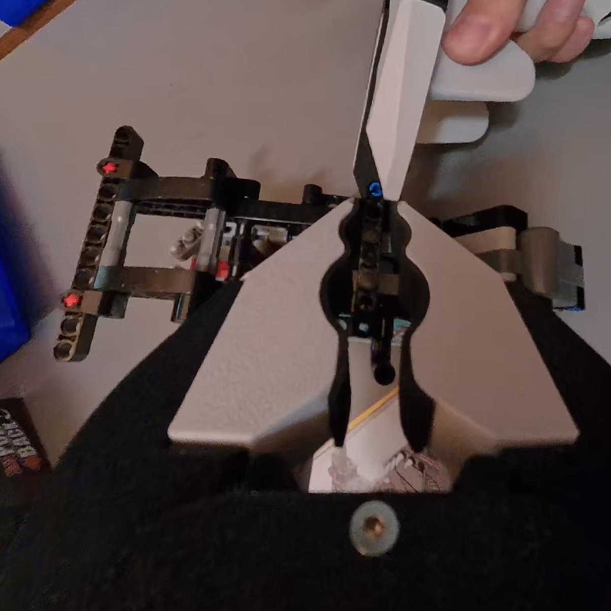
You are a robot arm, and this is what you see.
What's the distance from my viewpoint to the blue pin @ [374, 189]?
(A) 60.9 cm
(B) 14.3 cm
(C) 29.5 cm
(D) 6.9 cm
(B) 14.3 cm

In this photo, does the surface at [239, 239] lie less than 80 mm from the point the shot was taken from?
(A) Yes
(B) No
(B) No

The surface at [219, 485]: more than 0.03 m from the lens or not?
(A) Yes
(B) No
(A) Yes

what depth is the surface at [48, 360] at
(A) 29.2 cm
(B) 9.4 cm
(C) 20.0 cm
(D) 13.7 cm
(A) 29.2 cm

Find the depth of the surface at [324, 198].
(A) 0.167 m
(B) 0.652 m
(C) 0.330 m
(A) 0.167 m

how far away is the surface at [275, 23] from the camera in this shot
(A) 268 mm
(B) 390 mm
(A) 268 mm

